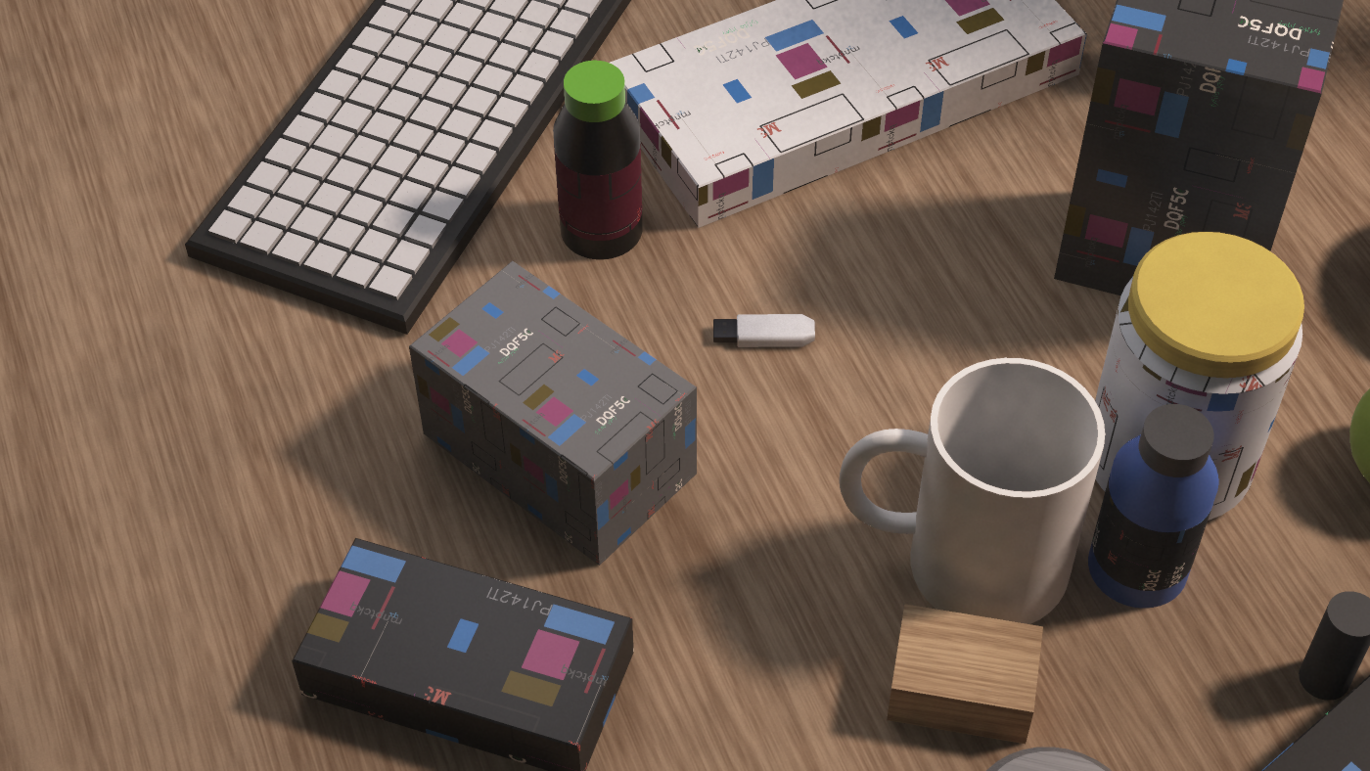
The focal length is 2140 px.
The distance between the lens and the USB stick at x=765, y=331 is 1081 millimetres.
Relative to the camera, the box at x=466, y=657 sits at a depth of 940 millimetres.
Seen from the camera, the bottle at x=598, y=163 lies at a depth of 1065 millimetres.
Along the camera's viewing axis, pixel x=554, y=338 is 1000 millimetres out.
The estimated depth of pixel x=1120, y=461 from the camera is 945 millimetres.
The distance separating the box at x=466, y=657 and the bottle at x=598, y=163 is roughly 267 millimetres.
